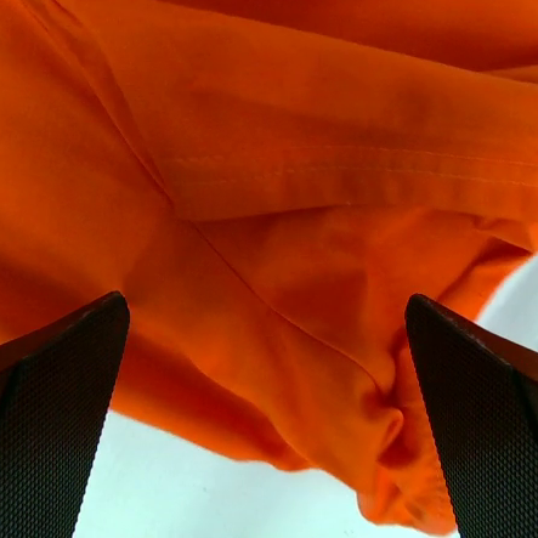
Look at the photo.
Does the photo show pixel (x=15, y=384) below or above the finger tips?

below

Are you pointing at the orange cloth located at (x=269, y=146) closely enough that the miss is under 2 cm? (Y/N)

N

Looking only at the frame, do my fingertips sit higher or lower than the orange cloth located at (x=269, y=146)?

lower

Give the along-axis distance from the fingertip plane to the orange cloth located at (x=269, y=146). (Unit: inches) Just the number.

1.1

